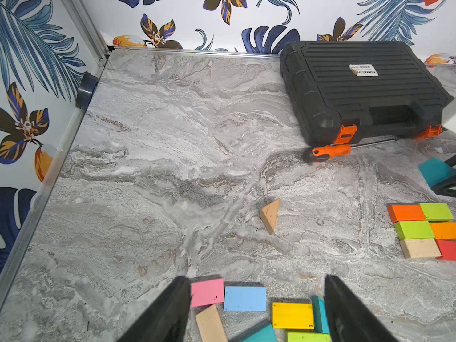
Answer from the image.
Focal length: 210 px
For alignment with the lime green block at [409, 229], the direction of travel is right.
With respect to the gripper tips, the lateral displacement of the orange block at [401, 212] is twenty-seven centimetres to the right.
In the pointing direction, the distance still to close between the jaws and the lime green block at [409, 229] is twenty-three centimetres.
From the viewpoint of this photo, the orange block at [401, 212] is thirty-nine centimetres away.
